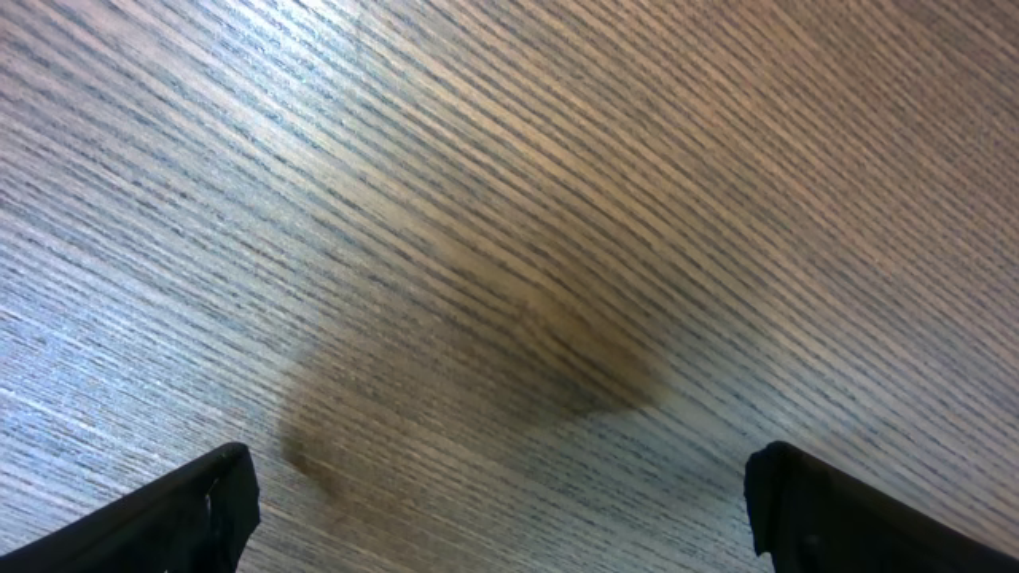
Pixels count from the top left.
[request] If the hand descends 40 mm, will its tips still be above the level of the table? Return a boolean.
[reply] False
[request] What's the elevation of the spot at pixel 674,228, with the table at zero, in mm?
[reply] 0 mm
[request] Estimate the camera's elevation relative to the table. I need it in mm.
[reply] 107 mm
